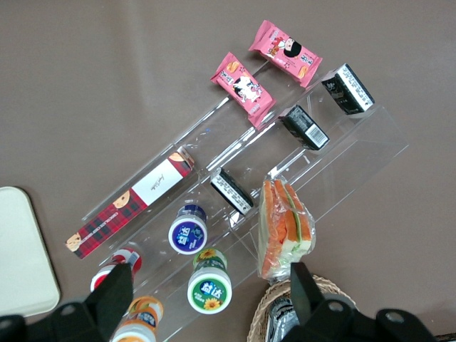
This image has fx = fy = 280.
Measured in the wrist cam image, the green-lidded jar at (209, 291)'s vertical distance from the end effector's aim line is 11.7cm down.
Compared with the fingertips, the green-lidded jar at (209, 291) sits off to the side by 1.7cm left.
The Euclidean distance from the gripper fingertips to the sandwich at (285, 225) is 18.1cm.
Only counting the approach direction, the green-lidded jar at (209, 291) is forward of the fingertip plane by 16.7cm.
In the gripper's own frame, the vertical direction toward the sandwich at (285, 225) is down.
